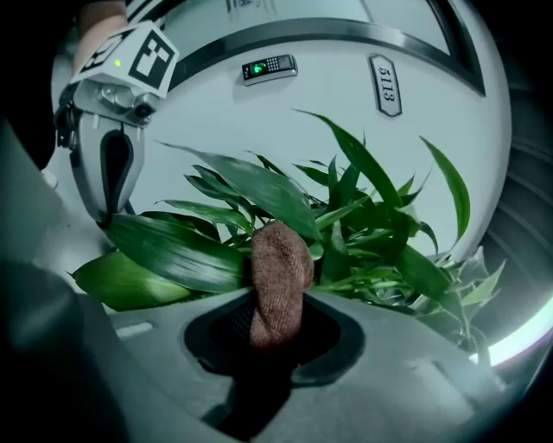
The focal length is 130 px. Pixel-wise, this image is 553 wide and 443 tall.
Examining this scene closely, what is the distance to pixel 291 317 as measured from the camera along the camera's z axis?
0.259ft

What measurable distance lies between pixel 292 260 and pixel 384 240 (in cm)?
15.2

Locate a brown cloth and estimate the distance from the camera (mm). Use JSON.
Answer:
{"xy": [279, 281], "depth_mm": 84}

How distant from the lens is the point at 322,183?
0.33 meters

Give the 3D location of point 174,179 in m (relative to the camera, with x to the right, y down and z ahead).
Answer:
(-0.540, -0.218, 0.565)

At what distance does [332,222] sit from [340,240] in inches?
1.52

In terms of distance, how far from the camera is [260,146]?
1.485 ft

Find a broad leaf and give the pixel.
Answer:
(182,252)

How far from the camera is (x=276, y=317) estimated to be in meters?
0.08

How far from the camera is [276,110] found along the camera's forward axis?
384mm

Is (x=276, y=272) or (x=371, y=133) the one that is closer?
(x=276, y=272)

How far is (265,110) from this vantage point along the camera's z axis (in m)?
0.39

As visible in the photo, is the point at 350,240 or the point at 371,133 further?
the point at 371,133

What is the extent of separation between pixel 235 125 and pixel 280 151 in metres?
0.21

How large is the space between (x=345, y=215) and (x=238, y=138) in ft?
1.58

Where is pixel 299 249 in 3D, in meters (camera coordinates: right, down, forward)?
(0.016, 0.022, 0.096)

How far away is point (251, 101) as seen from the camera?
375 millimetres

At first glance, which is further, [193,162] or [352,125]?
[193,162]

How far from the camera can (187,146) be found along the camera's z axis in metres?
0.48
